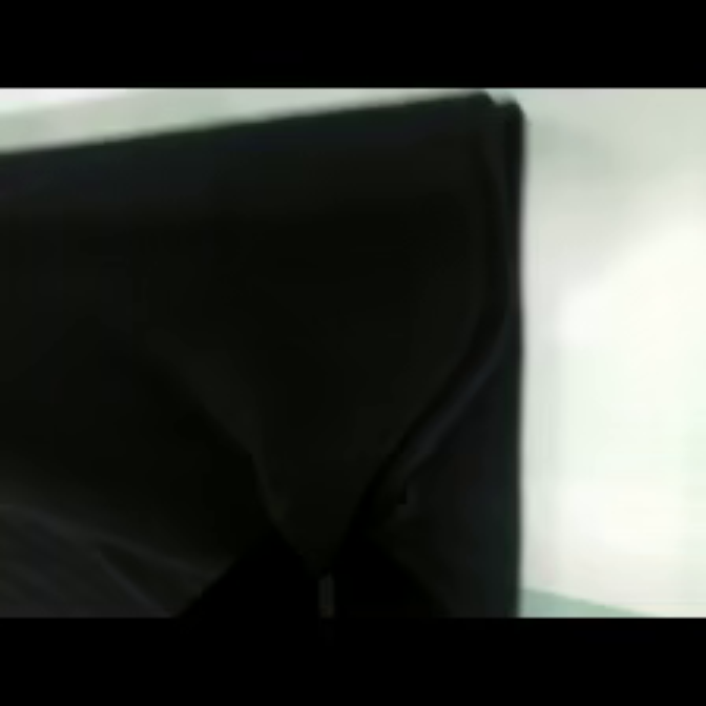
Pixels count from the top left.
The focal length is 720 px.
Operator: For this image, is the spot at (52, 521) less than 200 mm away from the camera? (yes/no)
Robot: no
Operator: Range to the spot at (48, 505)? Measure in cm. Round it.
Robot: 28 cm
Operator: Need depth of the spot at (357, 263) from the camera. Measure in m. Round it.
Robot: 0.21 m
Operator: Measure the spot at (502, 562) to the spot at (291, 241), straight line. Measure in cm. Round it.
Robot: 12 cm
